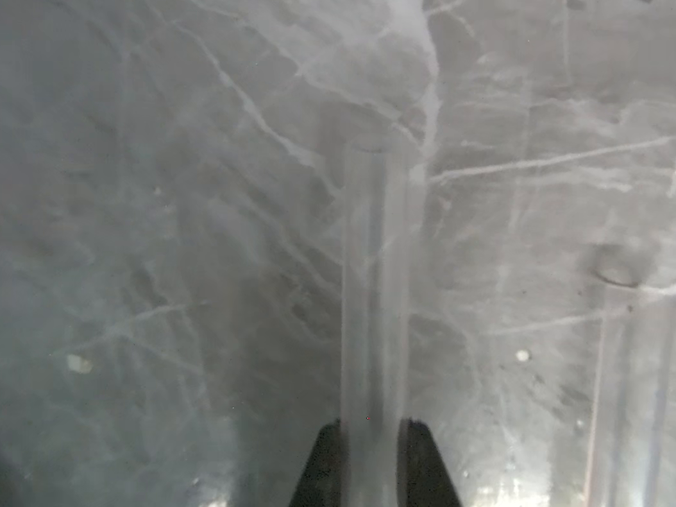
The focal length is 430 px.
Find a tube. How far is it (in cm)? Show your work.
Position in the image: (635, 345)
Edges: (590, 437), (660, 445)
Size in the image = √((660 - 590)² + (445 - 437)²) = 70 px
Actual size ≈ 1.9 cm
Distance from the camera = focal length · actual size / size in the image = 430 · 1.9 / 70 = 11.7 cm
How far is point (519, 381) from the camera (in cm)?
10.9
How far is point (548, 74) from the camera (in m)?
0.113
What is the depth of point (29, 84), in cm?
10.5
